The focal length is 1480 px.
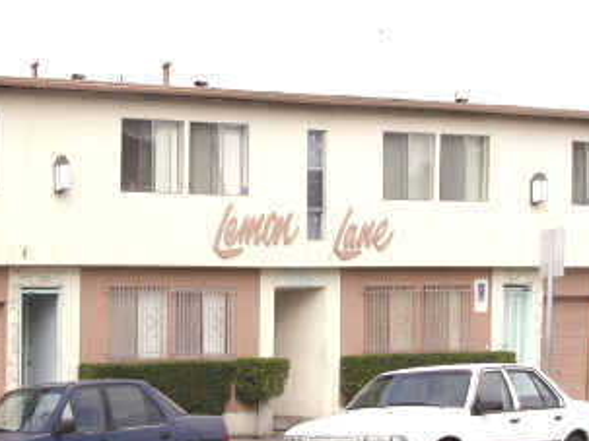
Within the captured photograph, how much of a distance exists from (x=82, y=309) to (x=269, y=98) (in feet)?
15.4

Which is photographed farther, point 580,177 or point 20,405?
point 580,177

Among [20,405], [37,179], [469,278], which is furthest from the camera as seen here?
[469,278]

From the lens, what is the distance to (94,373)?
75.5ft

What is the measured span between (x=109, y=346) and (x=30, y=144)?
349 cm

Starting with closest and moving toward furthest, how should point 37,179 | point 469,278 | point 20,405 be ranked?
point 20,405
point 37,179
point 469,278

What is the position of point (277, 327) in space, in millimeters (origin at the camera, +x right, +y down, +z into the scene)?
(-316, 1926, 26731)

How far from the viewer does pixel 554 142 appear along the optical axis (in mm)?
27944

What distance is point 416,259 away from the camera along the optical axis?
26.4 m

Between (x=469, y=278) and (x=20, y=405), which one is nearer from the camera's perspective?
(x=20, y=405)

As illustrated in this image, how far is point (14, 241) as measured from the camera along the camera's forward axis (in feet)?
74.5

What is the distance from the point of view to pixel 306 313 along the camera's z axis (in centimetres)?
2614

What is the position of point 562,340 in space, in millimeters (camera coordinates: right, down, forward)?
(5079, 2285, 28360)

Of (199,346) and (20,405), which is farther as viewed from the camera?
(199,346)

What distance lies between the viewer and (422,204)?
2653 cm

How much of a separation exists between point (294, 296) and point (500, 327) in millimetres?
4065

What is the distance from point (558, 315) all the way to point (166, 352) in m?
8.16

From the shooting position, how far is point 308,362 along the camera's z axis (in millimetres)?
26051

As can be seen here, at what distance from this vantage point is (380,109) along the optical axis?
85.5 feet

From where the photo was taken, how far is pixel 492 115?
88.9 feet

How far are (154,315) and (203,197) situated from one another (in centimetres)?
211

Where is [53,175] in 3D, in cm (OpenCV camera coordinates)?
(-377, -70, 2308)

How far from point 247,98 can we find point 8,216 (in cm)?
449
